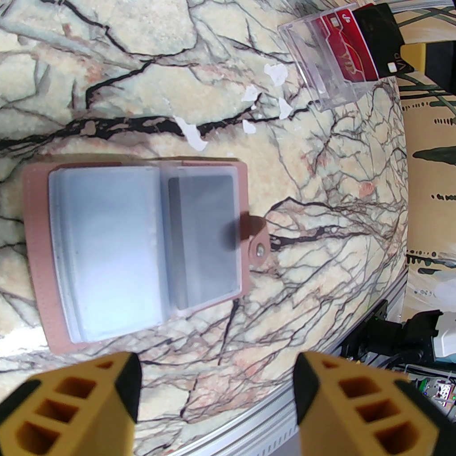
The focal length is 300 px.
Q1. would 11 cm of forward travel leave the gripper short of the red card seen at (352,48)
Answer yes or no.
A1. Yes.

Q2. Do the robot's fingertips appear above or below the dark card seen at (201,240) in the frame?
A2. The robot's fingertips appear below the dark card seen at (201,240) in the frame.

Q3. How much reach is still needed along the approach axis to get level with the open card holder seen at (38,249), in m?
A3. Approximately 0.051 m.

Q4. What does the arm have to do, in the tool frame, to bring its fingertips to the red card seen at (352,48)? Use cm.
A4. The hand-frame displacement from the fingertips to the red card seen at (352,48) is 16.4 cm to the right, 13.1 cm up and 25.0 cm forward.

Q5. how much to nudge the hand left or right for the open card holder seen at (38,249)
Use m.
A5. 0.084 m to the left, roughly.

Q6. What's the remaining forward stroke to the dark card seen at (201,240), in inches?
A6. The dark card seen at (201,240) is 4.1 in ahead.

